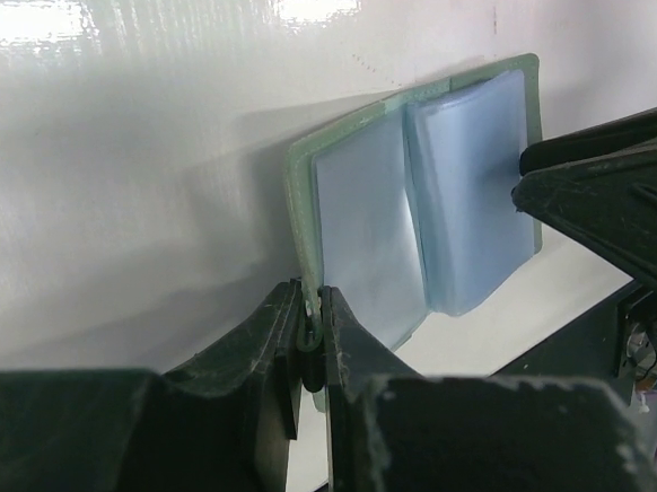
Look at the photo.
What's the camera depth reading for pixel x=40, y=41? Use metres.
0.107 meters.

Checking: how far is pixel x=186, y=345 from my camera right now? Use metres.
0.149 meters.

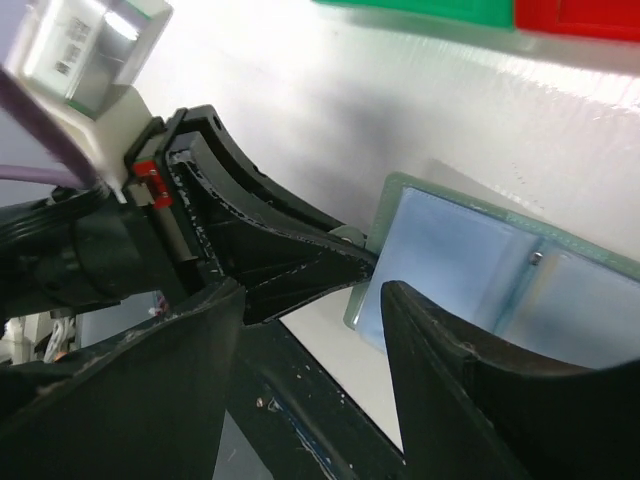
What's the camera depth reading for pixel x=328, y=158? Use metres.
0.261 meters.

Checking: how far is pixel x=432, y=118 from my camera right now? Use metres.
0.207 meters.

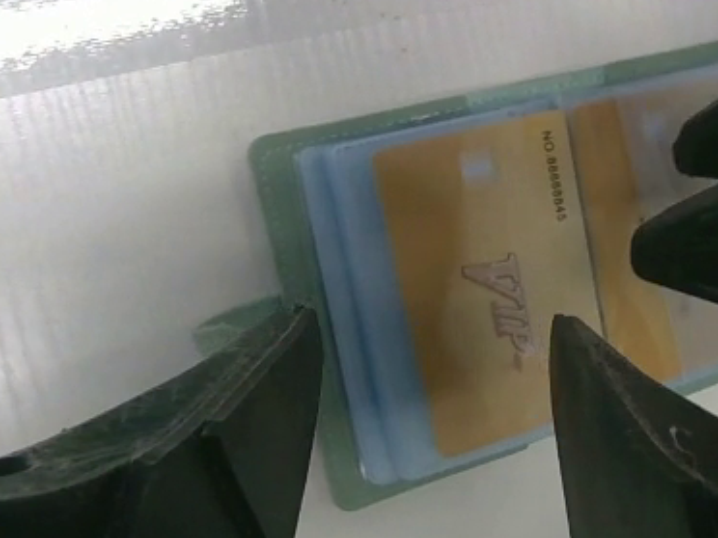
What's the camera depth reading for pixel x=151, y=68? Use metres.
0.184 meters.

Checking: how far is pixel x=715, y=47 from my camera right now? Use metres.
0.211 meters.

